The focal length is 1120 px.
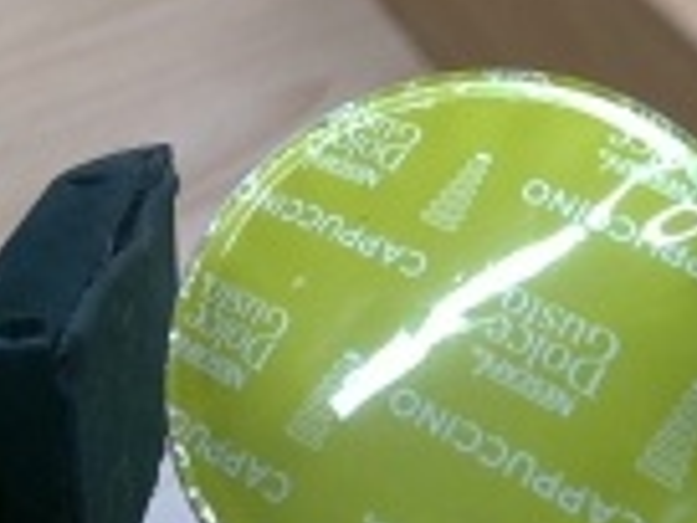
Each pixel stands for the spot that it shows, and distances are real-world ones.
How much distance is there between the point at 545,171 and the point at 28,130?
210 millimetres

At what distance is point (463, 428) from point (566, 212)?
0.061 ft

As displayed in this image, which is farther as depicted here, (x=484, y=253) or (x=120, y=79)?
(x=120, y=79)

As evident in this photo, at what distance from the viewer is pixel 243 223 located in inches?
3.63

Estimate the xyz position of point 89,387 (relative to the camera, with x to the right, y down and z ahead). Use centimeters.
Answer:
(-1.7, 0.8, 7.2)

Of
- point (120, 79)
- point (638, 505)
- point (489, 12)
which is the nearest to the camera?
point (638, 505)

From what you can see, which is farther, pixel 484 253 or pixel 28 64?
pixel 28 64

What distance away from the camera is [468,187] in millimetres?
88

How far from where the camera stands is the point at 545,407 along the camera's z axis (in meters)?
0.079

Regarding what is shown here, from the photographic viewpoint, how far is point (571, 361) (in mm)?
80

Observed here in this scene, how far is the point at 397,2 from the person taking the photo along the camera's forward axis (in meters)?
0.296

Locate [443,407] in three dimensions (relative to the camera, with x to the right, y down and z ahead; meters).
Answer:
(0.007, 0.010, 0.081)

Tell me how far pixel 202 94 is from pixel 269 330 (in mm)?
204

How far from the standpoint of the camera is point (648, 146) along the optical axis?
0.086m

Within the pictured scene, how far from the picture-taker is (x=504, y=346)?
8.1 cm

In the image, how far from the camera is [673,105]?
204 millimetres

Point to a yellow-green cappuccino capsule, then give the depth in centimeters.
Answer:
(484, 366), 8.1 centimeters
